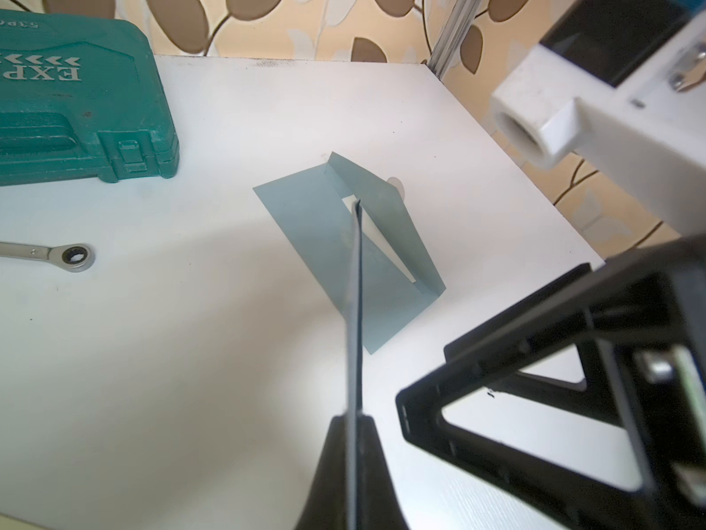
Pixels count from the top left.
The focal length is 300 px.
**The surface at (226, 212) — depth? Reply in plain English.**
Seen from the camera, the surface at (226, 212) lies at a depth of 0.312 metres.

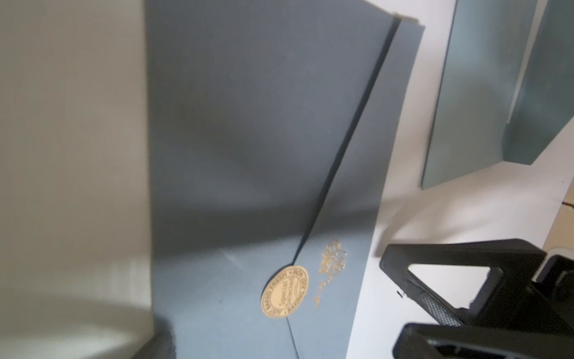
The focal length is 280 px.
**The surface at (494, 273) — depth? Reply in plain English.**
Seen from the camera, the surface at (494, 273) lies at a depth of 0.156 metres.

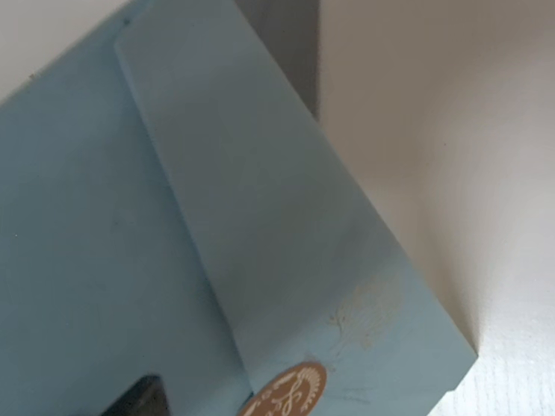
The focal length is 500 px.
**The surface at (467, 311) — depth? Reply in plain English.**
Seen from the camera, the surface at (467, 311) lies at a depth of 0.236 metres.

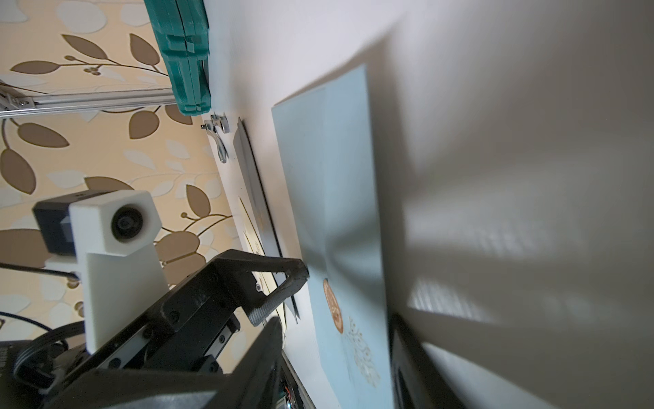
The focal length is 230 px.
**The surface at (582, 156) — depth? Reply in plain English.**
Seen from the camera, the surface at (582, 156) lies at a depth of 0.037 metres.

